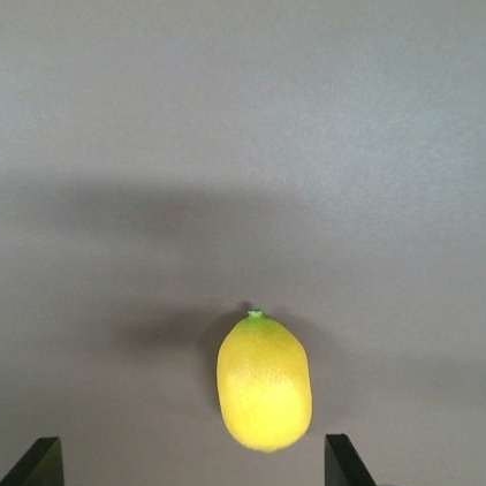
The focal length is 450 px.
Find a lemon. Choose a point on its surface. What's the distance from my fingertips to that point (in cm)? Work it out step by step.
Where the fingertips would meet: at (194, 440), depth: about 16.4 cm
Lemon: at (263, 379), depth: about 25.5 cm
Forward = object depth - fingertip depth = 25.5 - 16.4 = 9.1 cm
Right of the fingertips: about 3.3 cm
Down from the fingertips: about -0.2 cm
Total distance = sqrt(forward^2 + right^2 + down^2) = sqrt(9.1^2 + 3.3^2 + (-0.2)^2) = 9.7 cm
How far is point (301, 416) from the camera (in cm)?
26.1
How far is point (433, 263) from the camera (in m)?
0.285
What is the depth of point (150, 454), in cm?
34.2
